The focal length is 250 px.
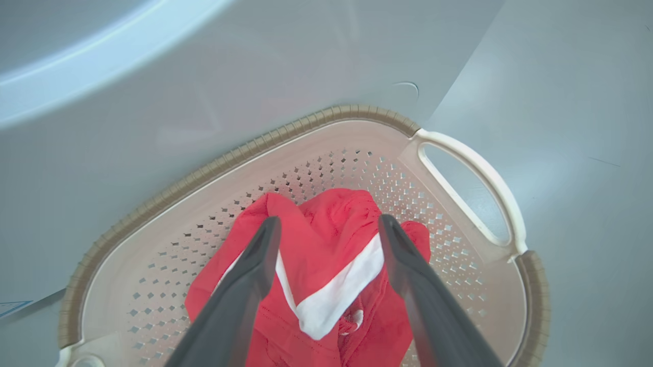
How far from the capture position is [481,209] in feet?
1.081

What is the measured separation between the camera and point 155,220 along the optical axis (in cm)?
14.2
